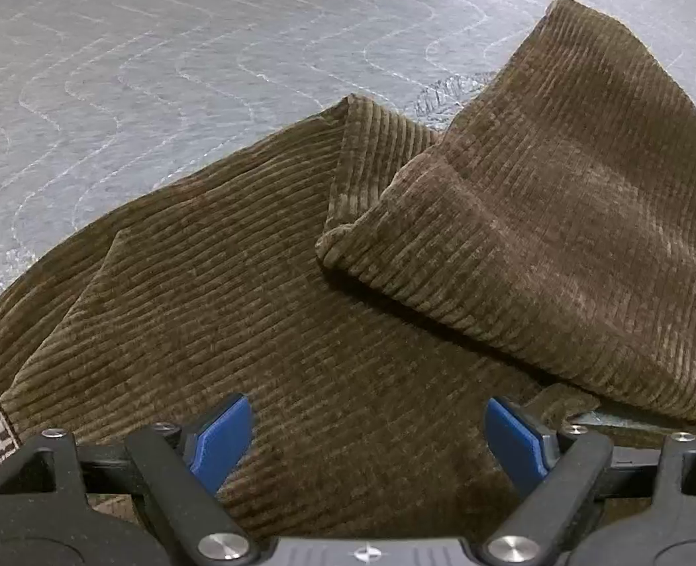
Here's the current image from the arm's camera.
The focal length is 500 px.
Would you say the pants near (359, 305) sits under 10 cm away from the camera?

no

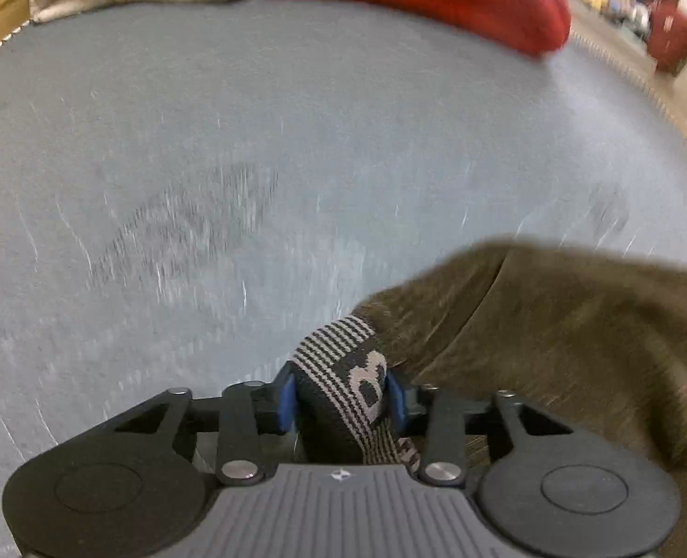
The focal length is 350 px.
Would you say the spot at (494, 307) sits under 30 cm away from the camera?

yes

